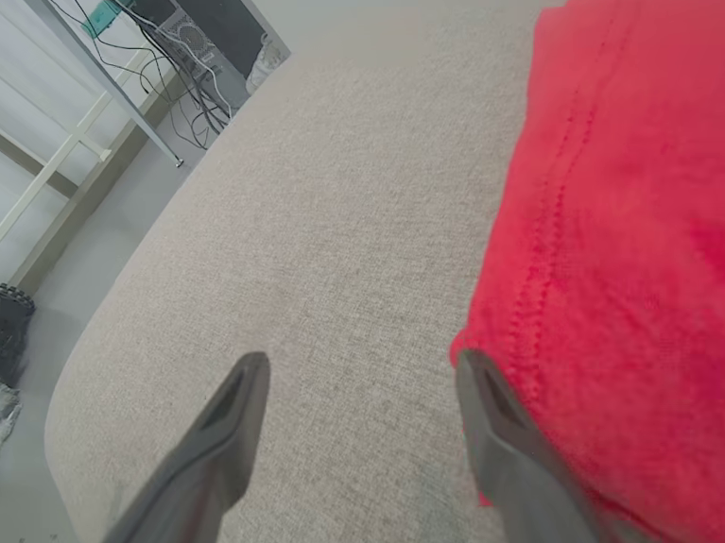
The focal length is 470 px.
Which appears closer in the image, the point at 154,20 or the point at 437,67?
the point at 437,67

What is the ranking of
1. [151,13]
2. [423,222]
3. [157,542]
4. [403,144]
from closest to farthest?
1. [157,542]
2. [423,222]
3. [403,144]
4. [151,13]

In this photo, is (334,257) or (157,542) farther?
(334,257)

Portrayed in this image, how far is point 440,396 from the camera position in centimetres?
13.7

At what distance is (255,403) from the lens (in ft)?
0.303

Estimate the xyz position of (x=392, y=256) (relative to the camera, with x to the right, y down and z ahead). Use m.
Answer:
(0.012, -0.006, 0.190)

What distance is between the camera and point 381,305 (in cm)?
17.7

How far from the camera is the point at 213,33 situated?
131.5cm

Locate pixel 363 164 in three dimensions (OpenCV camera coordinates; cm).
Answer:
(0.0, -5.6, 25.3)

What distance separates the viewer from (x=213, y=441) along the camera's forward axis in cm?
7.7

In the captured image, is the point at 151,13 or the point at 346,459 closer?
the point at 346,459

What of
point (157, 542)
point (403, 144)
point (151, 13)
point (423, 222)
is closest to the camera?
point (157, 542)

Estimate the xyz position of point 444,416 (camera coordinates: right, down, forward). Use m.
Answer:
(0.024, 0.042, 0.132)

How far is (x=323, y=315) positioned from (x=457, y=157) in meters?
0.087

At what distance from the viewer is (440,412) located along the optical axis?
0.439ft

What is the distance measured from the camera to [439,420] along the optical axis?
0.435 feet

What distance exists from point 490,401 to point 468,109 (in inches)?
6.51

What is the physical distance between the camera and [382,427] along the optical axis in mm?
146

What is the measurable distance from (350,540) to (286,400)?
2.56 inches

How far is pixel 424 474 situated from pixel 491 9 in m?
0.254

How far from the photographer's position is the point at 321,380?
0.176m

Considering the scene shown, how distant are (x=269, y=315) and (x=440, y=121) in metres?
0.124

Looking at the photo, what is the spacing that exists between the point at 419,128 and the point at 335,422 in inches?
5.90
